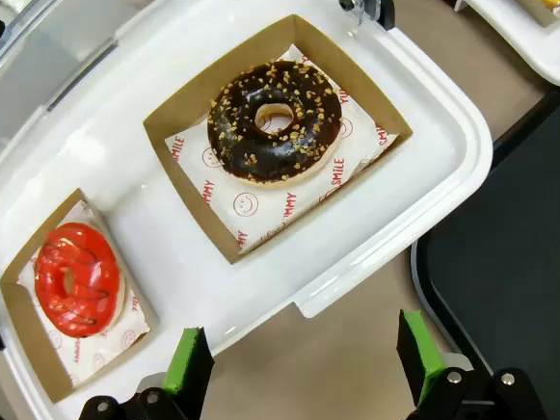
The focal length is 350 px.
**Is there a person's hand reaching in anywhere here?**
No, there isn't.

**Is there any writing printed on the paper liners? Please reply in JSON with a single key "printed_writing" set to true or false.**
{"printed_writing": true}

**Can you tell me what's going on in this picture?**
Two glazed donuts, one dark chocolate with golden crumbs and one red, sit in paper-lined cardboard trays on a white plastic surface, with a gripper's black and green fingers at the bottom edge.

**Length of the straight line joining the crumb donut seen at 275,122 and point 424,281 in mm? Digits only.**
149

